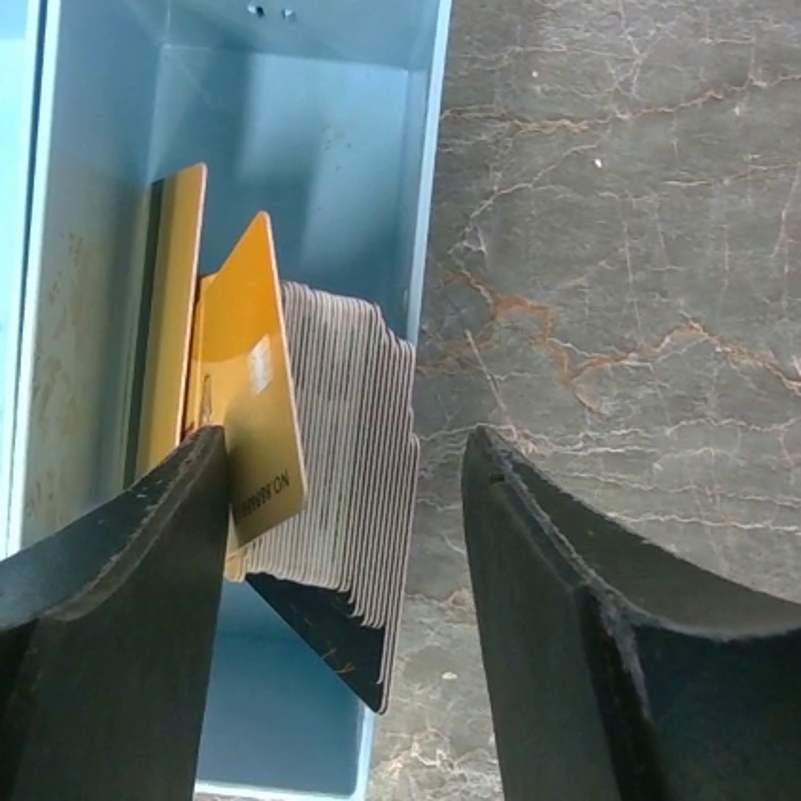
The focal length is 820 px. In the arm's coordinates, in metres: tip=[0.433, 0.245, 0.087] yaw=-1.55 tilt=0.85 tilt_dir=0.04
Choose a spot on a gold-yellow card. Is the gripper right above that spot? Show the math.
Gold-yellow card: pixel (238, 390)
Where the gripper would land: (345, 442)
Gap right in the picture ≈ -0.019 m
Gap up in the picture ≈ 0.010 m
Picture right, in the arm's axes = (cos(yaw), sin(yaw)) = (cos(-1.55), sin(-1.55)) = (0.021, -1.000)
Picture up, in the arm's axes = (-sin(yaw), cos(yaw)) = (1.000, 0.021)
Move = gap right × picture right + gap up × picture up = -0.019 × (0.021, -1.000) + 0.010 × (1.000, 0.021) = (0.010, 0.019) m
Target = tip + move = (0.433, 0.245) + (0.010, 0.019) = (0.443, 0.264) m
Length of the move = √(0.010² + 0.019²) = 0.021 m
Lined up (within 0.02 m)? 0.021 ≥ 0.02, so no
